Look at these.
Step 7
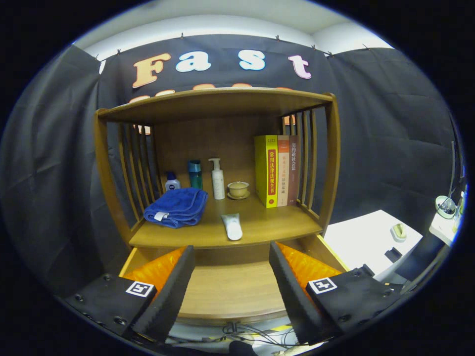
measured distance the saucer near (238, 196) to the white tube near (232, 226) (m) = 0.22
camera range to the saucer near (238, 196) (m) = 0.65
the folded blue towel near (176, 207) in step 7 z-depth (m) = 0.46
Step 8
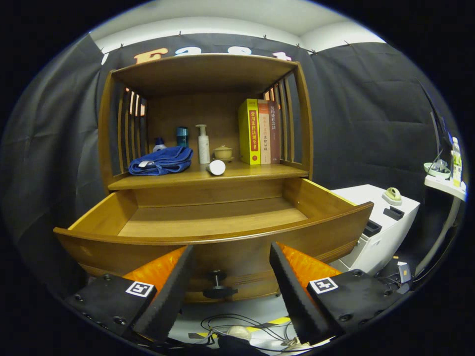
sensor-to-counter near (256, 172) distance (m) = 0.45
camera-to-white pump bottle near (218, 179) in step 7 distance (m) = 0.64
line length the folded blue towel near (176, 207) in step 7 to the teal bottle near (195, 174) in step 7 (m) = 0.21
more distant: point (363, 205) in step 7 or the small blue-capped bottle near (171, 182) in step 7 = point (363, 205) in step 7
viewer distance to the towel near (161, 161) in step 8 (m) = 0.45
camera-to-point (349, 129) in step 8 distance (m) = 1.05
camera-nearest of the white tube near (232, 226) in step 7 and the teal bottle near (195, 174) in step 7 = white tube
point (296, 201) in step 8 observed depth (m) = 0.46
